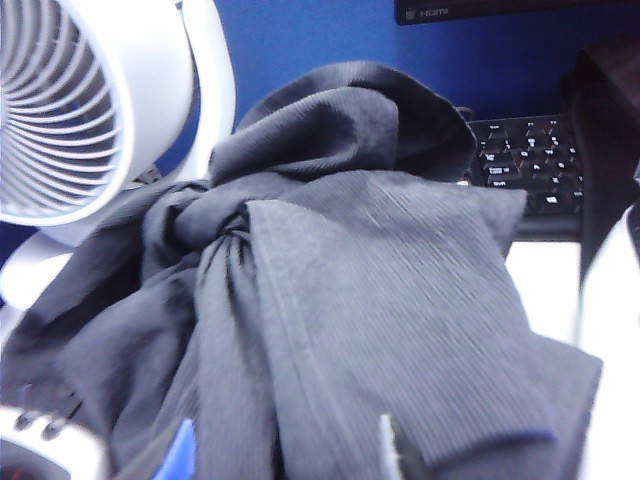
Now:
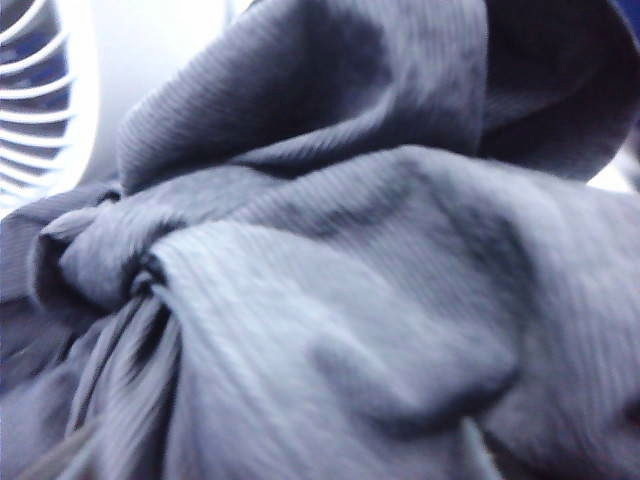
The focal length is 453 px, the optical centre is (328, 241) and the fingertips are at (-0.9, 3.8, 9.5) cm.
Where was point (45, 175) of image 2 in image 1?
[94, 189]
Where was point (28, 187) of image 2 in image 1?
[79, 197]
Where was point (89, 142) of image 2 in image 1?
[127, 166]
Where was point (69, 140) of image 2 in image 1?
[113, 166]
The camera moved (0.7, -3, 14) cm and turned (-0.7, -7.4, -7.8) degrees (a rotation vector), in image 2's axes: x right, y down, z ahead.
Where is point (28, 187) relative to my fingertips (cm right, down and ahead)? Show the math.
Same point in image 1: (79, 197)
Lens distortion: small
Corrected for the turn = (79, 197) rotated by (0.7, 7.4, 7.8) degrees = (158, 166)
Shift in x = 158 − 28 = 130 px
Pixels from centre = 158 − 328 = -170 px
Depth = (focal length × move right − pixels from centre × move ahead) / shift = (453 × 0.7 − (-170) × 14) / 130 = (317.1 − (-2380)) / 130 = 2697.1 / 130 = 20.7 cm
Right of the camera = (x − centre x) × depth / focal length = (28 − 328) × 20.7 / 453 = -13.7 cm
Down from the camera = (y − centre y) × depth / focal length = (187 − 241) × 20.7 / 453 = -2.5 cm
From the fingertips = (right, down, depth) − fingertips = (-13.7, -2.5, 20.7) − (-0.9, 3.8, 9.5) = (-12.8, -6.3, 11.2) cm
Is that point where the fingertips would close? no
